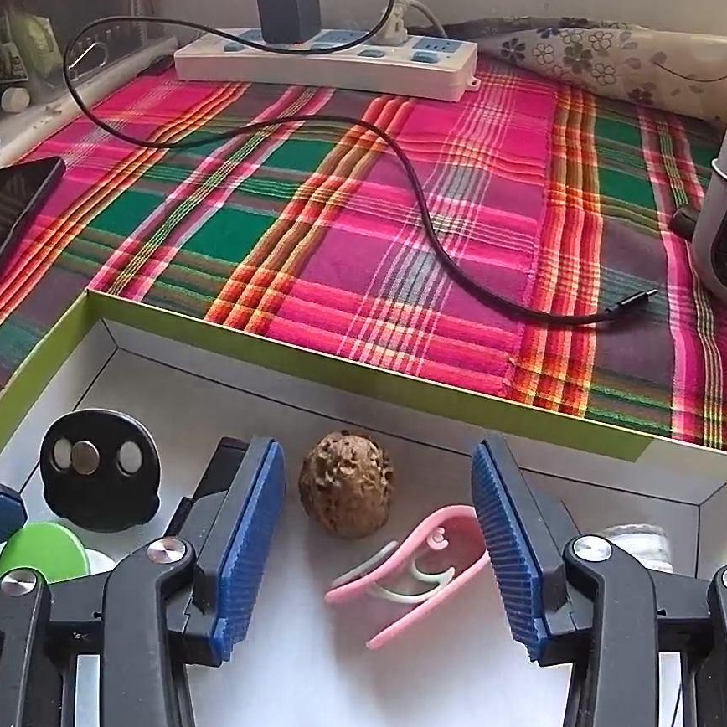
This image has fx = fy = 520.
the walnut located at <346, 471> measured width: 1.0 in
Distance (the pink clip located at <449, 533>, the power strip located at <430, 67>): 12.2 in
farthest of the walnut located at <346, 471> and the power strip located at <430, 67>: The power strip
